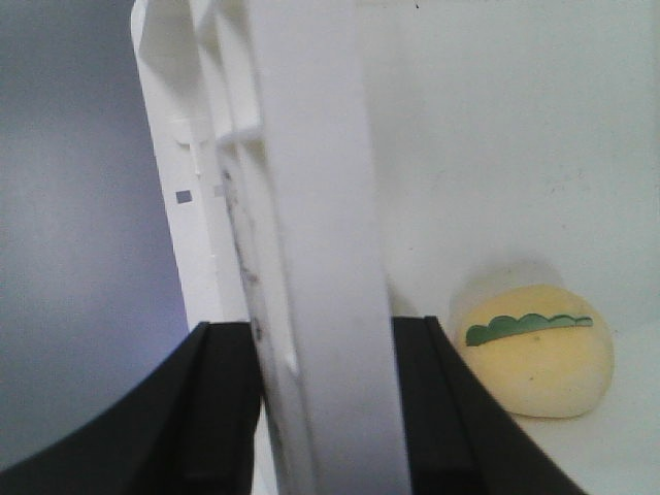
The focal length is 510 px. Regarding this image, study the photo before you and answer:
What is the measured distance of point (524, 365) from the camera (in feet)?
0.903

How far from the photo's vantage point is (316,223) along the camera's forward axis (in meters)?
0.064

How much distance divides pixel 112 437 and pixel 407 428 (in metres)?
0.040

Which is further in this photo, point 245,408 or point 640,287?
point 640,287

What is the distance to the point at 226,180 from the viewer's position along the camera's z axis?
129 millimetres

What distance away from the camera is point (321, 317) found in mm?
64

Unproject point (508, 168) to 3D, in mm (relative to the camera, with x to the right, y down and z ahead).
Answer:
(131, -39, 352)

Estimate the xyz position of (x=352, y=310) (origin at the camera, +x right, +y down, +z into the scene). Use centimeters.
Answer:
(0.4, 1.1, 6.4)

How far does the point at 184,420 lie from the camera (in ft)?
0.255

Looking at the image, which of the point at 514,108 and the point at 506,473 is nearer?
the point at 506,473

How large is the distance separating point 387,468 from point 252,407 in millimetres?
30

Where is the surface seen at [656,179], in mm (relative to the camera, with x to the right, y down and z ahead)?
(242, -32, 366)

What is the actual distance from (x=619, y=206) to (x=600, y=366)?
0.485ft

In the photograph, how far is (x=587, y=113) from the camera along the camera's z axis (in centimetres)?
36.2

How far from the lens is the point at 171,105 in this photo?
288 millimetres

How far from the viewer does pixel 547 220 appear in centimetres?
36.0

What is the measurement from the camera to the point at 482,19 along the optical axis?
33.7 cm

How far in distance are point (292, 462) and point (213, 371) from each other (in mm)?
22

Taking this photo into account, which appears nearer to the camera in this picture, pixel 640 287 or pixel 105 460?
pixel 105 460

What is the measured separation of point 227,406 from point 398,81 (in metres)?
0.285
